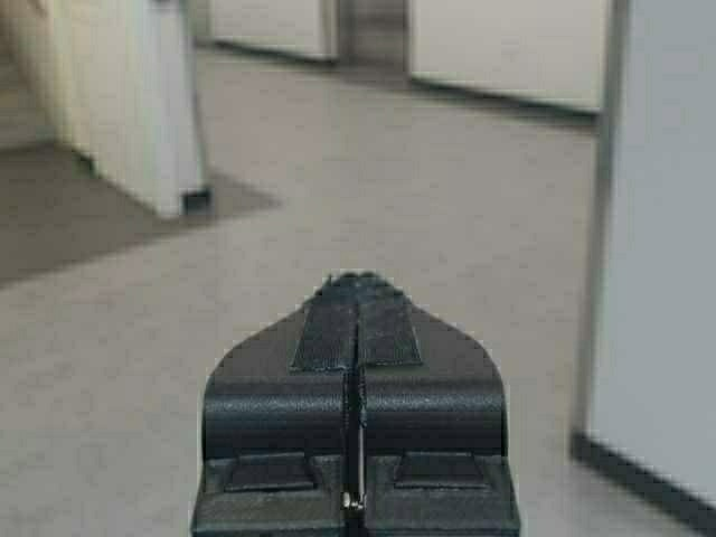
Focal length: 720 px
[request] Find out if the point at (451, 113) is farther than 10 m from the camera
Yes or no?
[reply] no
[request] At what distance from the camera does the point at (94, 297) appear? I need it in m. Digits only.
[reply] 2.70
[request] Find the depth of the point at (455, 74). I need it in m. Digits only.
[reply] 5.81
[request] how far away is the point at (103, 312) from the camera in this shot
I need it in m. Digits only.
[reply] 2.59
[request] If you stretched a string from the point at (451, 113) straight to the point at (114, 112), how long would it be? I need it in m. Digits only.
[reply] 2.45
